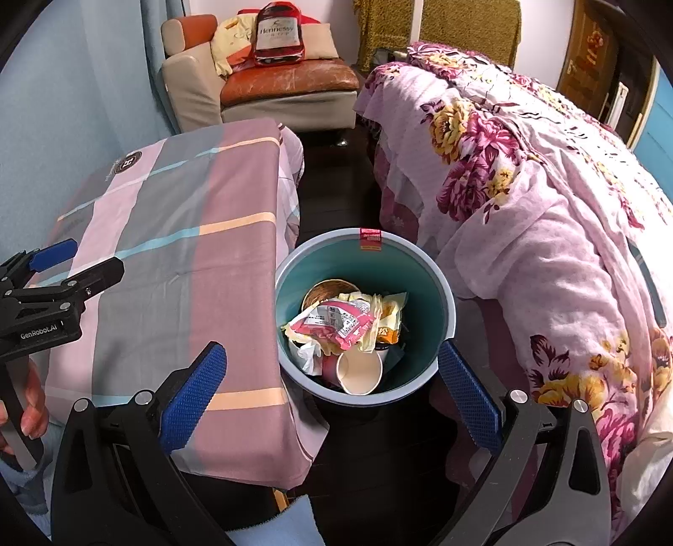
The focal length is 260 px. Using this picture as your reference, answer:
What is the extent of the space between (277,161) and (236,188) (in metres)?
0.100

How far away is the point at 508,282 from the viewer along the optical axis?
0.880 ft

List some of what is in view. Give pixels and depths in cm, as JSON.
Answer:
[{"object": "paper cup", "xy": [360, 372], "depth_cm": 34.2}, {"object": "bed", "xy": [547, 219], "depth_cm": 22.6}, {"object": "bin", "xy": [446, 303], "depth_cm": 30.5}]

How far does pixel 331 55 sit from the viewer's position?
108.6 centimetres

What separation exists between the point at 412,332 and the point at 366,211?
72.6cm

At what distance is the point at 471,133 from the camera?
0.326 metres

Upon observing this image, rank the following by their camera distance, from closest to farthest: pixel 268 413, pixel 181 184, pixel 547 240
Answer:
pixel 268 413 → pixel 547 240 → pixel 181 184

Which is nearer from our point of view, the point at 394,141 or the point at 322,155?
the point at 394,141

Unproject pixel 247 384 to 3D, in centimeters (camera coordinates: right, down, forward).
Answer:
(-7.5, 10.0, 20.4)

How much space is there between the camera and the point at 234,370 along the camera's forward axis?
0.210m

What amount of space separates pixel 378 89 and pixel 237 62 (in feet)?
3.371

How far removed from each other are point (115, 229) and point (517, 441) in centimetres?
50.2

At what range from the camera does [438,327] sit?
0.310m

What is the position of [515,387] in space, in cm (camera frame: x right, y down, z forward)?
(24.1, 15.4, 25.2)

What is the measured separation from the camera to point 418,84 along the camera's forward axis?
462 millimetres

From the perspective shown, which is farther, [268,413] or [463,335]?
[463,335]

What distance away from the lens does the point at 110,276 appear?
0.130m

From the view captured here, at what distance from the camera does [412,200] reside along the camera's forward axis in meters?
0.556
